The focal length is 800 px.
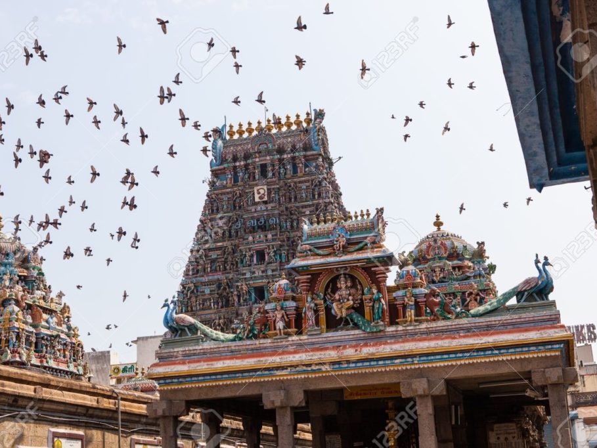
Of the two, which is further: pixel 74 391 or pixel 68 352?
pixel 68 352

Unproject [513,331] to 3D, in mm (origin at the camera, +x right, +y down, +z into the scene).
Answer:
(6039, 3011, 22408)

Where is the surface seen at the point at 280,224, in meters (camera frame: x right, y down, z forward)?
(-1.32, 0.07, 59.49)

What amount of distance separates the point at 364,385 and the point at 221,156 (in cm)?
4225

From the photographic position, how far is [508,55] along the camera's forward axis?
7.94 m

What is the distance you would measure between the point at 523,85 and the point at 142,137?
13936 millimetres

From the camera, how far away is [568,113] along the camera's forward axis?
34.6 feet

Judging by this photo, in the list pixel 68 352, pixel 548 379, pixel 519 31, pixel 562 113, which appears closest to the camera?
pixel 519 31

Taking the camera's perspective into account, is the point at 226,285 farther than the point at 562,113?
Yes

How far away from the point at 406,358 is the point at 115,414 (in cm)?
970

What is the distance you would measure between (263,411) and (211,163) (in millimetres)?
35540

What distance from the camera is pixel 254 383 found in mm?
24024

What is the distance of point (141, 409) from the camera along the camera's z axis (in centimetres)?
2744

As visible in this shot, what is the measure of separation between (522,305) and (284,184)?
39138mm

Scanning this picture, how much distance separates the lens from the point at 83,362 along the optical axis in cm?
5489

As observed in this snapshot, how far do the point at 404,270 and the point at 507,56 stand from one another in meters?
17.0

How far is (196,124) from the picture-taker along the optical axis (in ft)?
74.3

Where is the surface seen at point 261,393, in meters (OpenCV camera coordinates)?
(-1.10, 5.07, 23.92)

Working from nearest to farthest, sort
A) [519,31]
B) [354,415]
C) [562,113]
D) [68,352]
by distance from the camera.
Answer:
[519,31] → [562,113] → [354,415] → [68,352]

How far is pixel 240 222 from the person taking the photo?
6107 cm

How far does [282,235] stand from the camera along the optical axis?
58994mm

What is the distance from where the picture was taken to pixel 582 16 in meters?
6.52

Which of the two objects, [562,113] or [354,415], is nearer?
[562,113]
